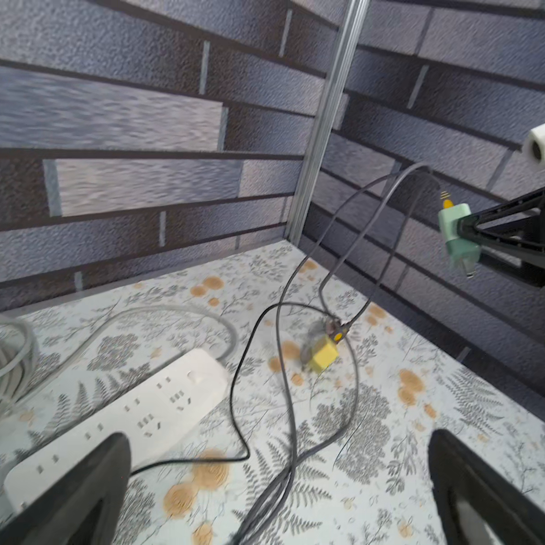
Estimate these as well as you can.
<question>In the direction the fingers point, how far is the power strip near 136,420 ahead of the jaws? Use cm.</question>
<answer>16.7 cm</answer>
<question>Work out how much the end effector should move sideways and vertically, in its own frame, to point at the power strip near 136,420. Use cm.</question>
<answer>Left 15.1 cm, down 19.9 cm</answer>
